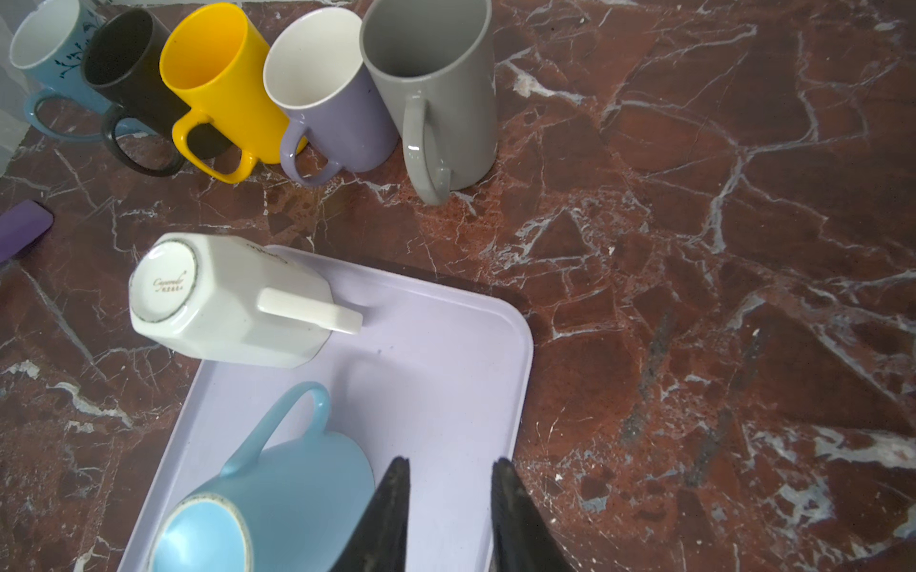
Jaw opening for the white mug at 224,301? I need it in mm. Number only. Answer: 76
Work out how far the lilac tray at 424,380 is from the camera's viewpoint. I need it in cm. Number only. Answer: 25.0
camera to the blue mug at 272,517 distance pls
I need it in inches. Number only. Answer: 6.3
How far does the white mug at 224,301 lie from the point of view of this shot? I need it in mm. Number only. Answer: 184
